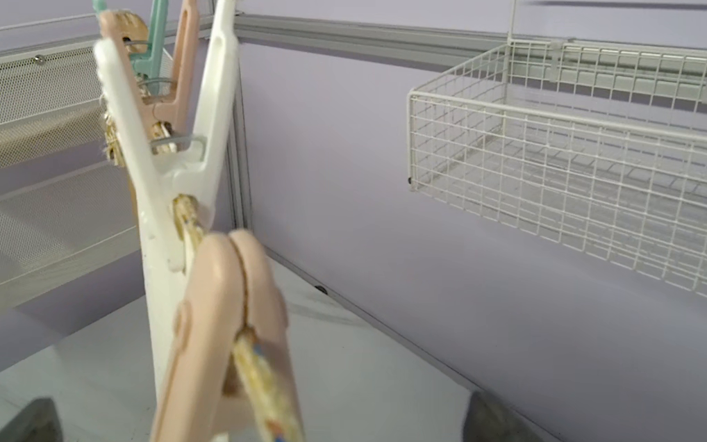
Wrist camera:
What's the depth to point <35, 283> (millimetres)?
525 millimetres
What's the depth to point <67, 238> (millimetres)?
631 millimetres
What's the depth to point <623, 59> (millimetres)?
412 millimetres
